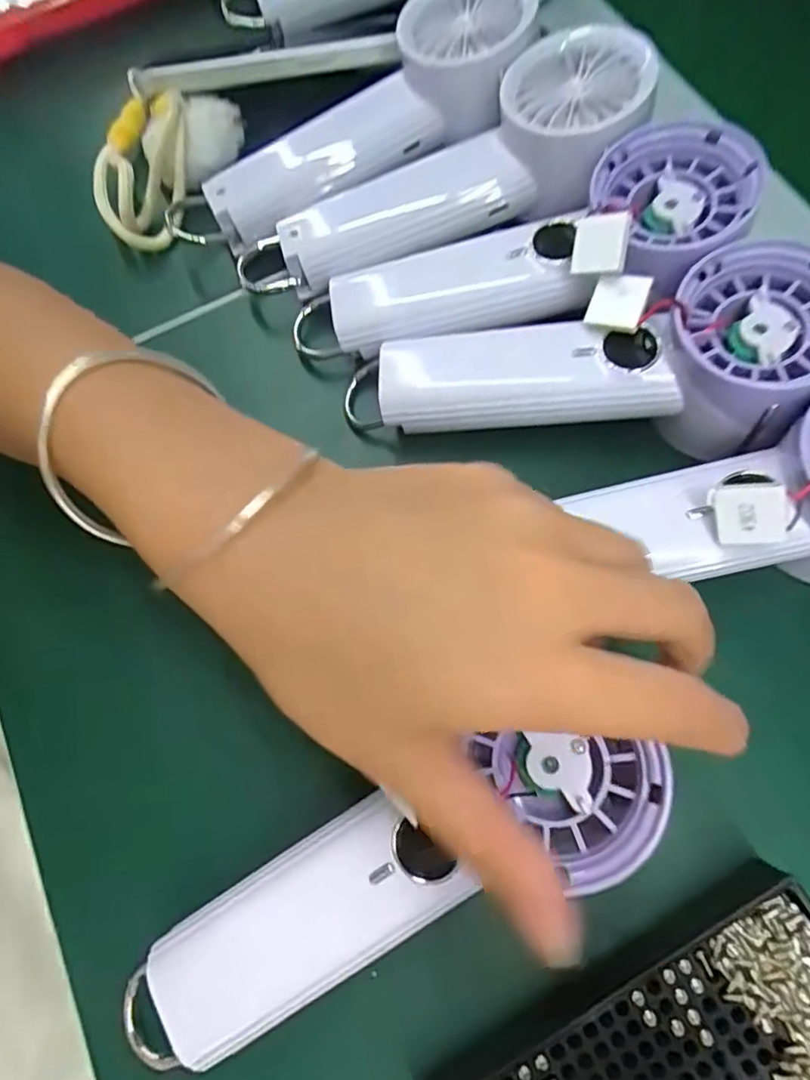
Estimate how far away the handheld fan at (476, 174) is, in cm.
26.7
